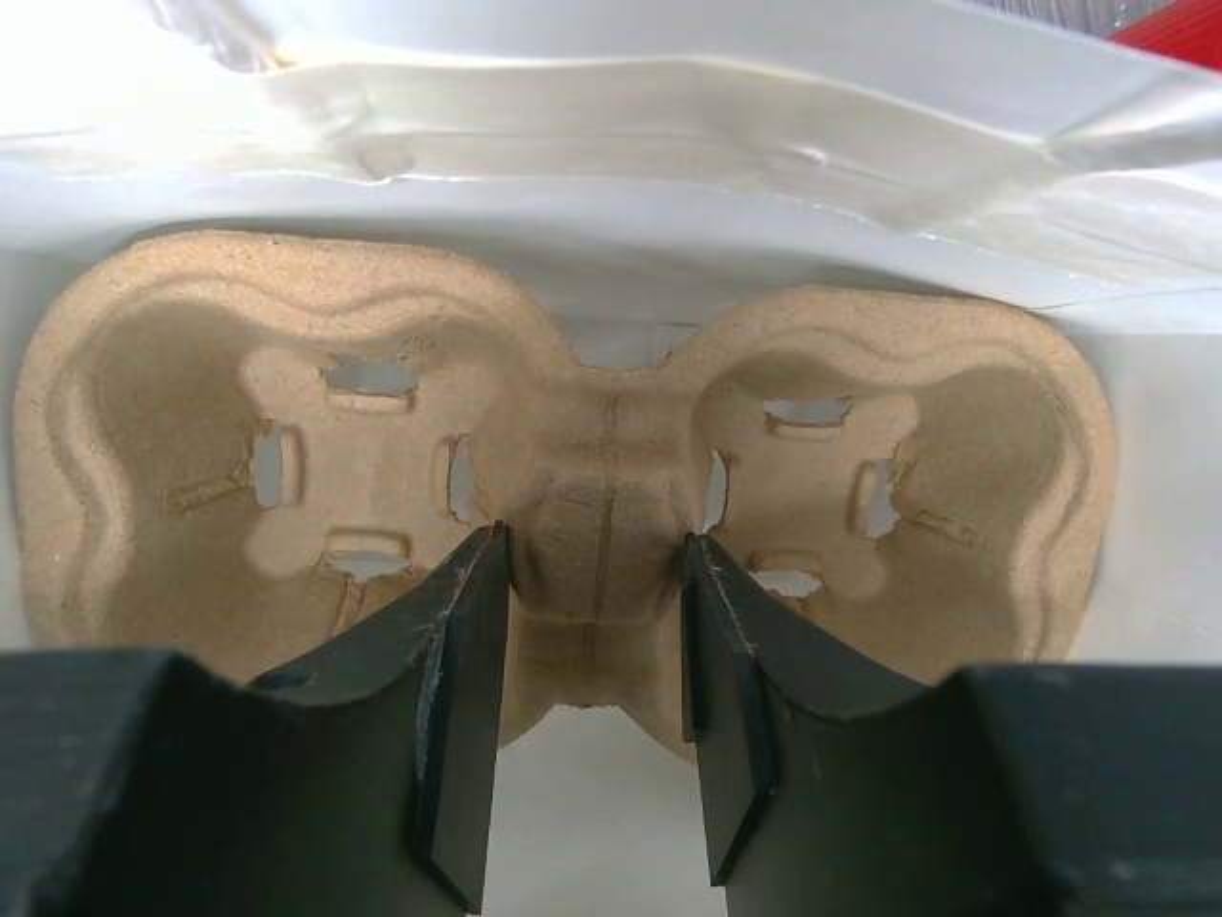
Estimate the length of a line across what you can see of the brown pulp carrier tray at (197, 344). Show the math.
True span ≈ 20.5 cm
Opposite edges: (17, 451), (1095, 554)
Apparent span = √((1095 - 17)² + (554 - 451)²) = 1083 px
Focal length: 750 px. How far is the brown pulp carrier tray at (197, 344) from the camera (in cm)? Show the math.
Distance from the camera = focal length × true span / apparent span = 750 × 20.5 / 1083 = 14.2 cm
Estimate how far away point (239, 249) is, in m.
0.123
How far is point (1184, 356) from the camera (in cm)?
12.9
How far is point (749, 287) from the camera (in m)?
0.157
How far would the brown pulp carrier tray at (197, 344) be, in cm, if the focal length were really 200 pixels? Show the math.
Distance from the camera = focal length × true span / apparent span = 200 × 20.5 / 1083 = 3.8 cm
